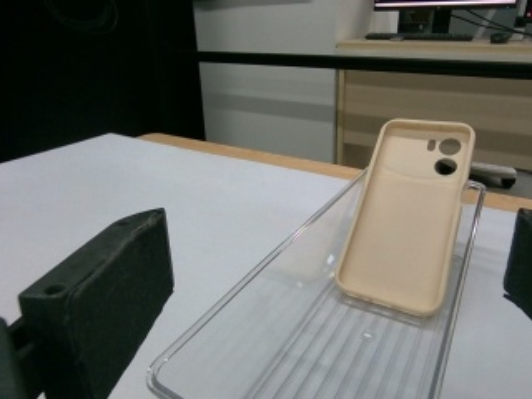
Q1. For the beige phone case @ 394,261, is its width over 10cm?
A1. No.

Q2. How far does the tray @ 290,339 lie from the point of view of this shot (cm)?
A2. It's roughly 24cm from the lens.

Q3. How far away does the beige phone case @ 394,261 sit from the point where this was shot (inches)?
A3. I'd say 11in.

